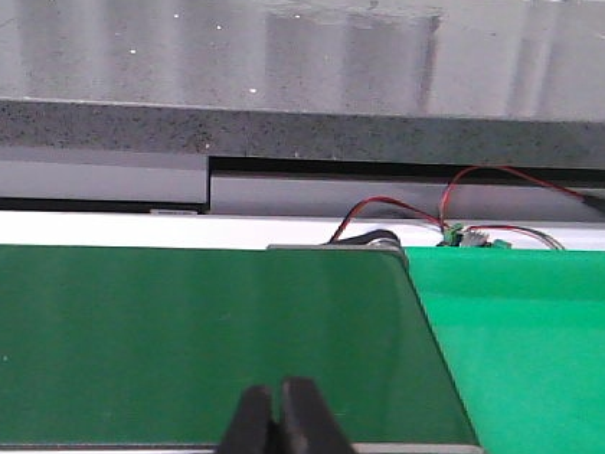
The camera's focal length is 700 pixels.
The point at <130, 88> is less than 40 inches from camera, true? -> Yes.
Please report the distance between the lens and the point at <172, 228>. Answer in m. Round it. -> 0.51 metres.
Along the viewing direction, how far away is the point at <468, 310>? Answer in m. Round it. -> 0.44 metres.
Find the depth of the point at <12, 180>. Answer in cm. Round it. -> 52 centimetres.
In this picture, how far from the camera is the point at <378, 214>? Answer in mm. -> 537 millimetres.
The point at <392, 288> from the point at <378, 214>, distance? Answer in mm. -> 193 millimetres.
